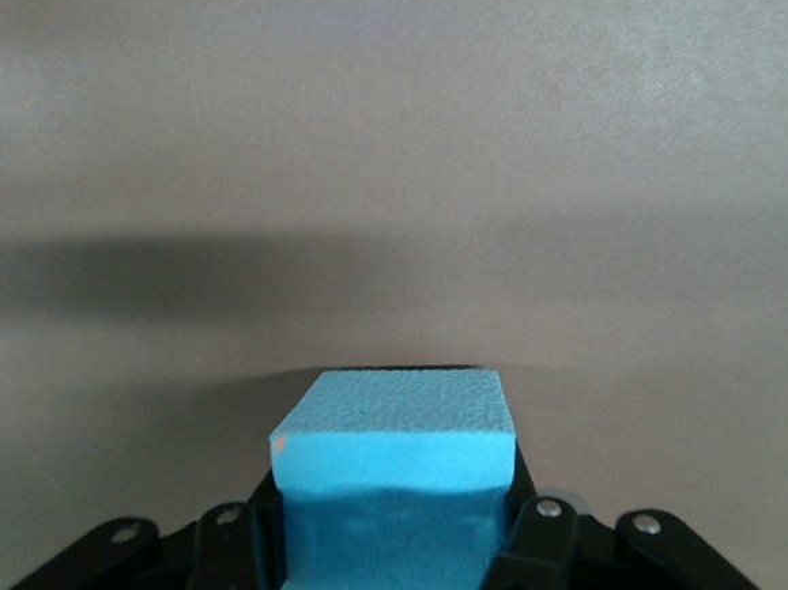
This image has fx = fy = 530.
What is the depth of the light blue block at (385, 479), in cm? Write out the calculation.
Physical span ≈ 5.6 cm
Edges: (275, 479), (511, 479)
Span in pixels = 511 - 275 = 236 px
Distance from the camera = focal length * physical span / span in pixels = 530 * 5.6 / 236 = 12.6 cm
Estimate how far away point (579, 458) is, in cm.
19.5
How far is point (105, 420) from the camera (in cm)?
19.2
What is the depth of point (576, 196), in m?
0.177
